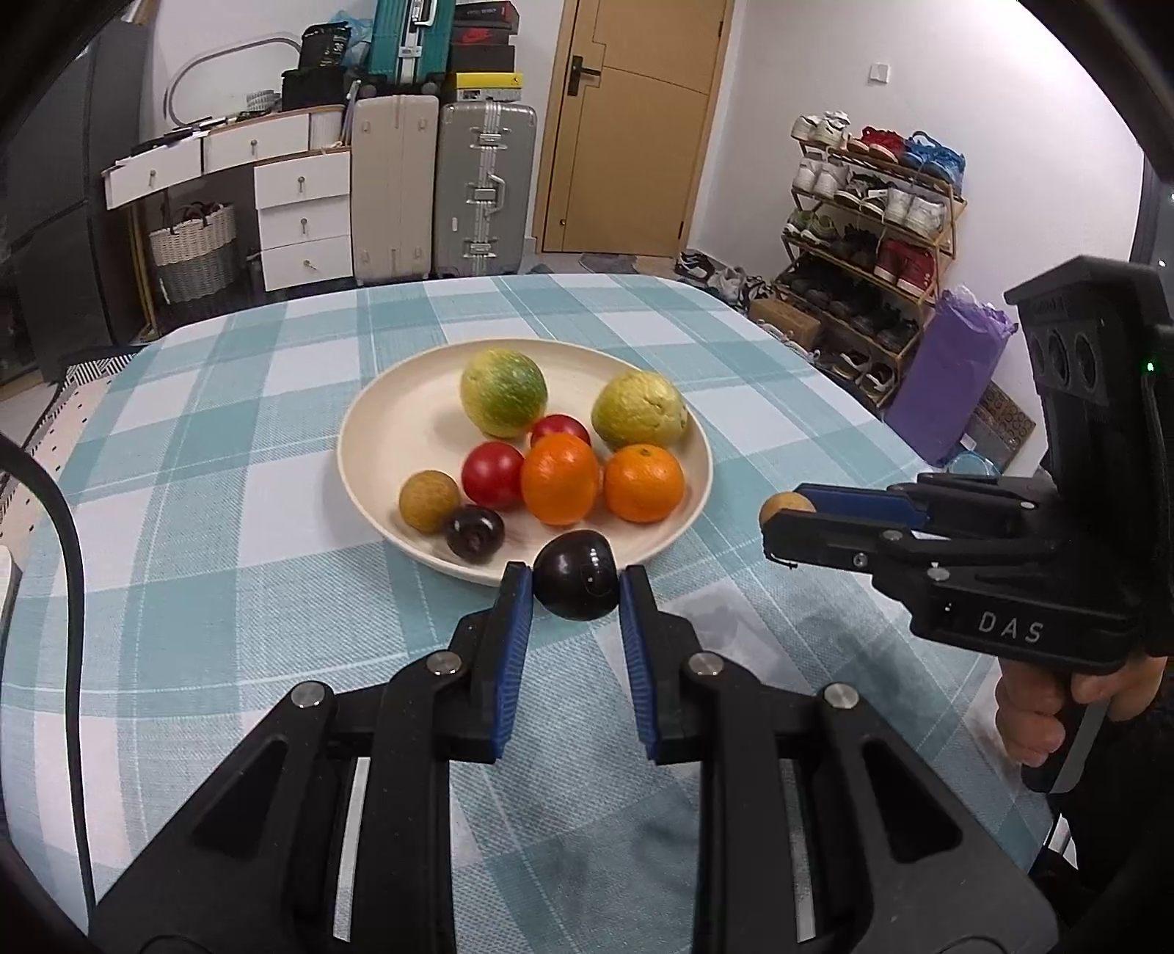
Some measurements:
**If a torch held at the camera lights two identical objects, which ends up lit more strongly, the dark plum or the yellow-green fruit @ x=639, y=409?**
the dark plum

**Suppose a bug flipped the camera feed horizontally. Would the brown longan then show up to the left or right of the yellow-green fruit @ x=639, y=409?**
right

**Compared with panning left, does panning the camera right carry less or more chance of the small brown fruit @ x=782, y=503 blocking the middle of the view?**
more

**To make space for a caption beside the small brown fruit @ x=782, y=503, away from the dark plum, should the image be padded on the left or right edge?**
right

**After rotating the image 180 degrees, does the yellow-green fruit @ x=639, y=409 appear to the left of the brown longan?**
yes

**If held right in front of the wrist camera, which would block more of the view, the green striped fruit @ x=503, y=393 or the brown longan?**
the green striped fruit

